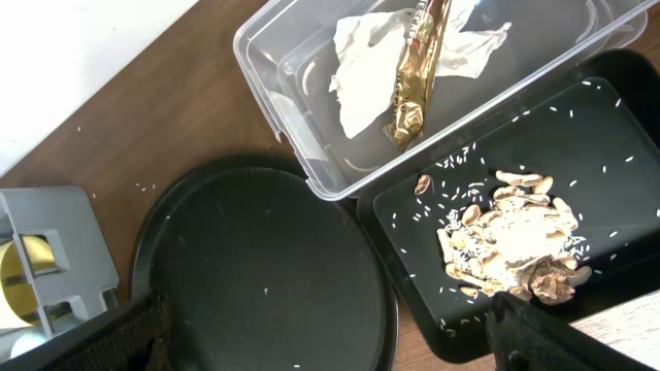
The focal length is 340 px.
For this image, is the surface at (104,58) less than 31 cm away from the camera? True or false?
false
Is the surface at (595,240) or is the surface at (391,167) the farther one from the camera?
the surface at (595,240)
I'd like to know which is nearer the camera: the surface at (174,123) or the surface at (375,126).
the surface at (375,126)
